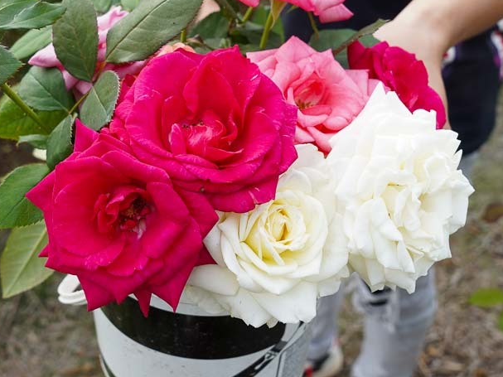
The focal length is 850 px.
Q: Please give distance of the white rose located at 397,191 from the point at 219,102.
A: 5.2 inches
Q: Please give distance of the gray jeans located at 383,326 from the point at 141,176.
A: 34.0 inches
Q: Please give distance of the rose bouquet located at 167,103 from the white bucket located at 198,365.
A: 10.4 inches
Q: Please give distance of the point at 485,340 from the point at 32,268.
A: 47.1 inches
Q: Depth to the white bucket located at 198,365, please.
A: 27.8 inches
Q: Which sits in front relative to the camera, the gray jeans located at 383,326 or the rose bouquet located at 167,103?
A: The rose bouquet
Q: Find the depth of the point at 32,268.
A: 27.7 inches
